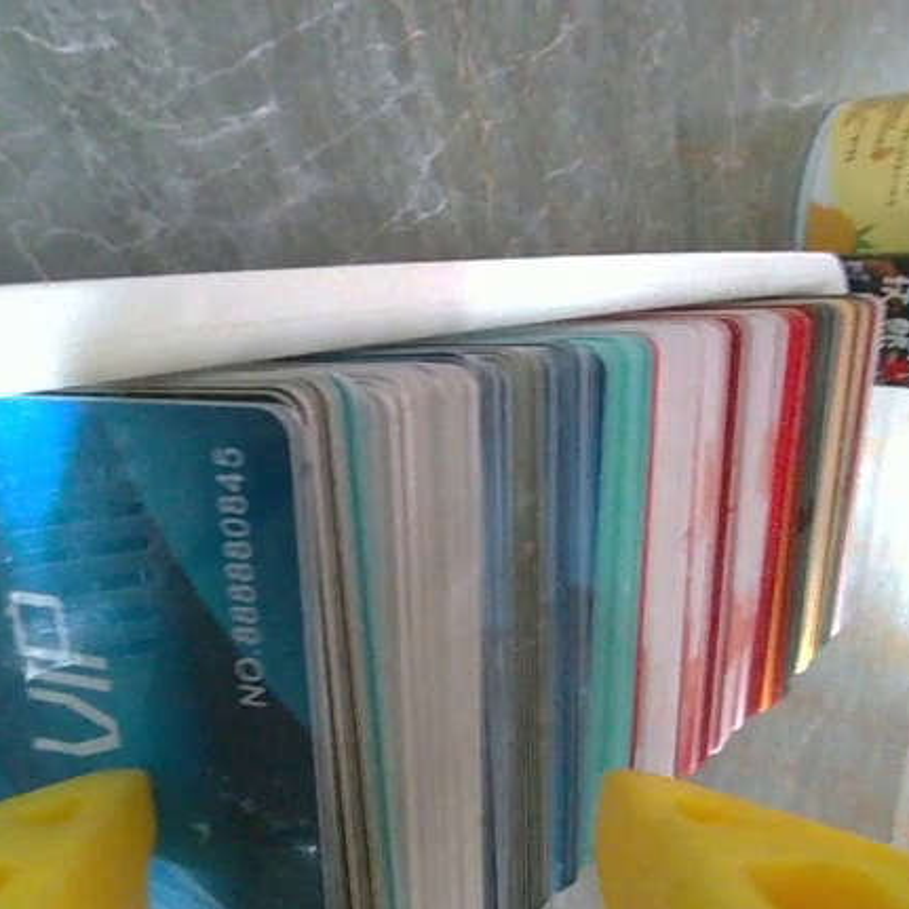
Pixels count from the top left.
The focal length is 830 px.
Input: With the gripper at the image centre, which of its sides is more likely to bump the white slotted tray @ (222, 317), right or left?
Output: left
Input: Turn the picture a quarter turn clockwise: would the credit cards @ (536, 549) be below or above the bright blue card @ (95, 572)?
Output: below
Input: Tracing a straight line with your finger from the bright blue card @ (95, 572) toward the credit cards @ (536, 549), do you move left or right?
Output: right
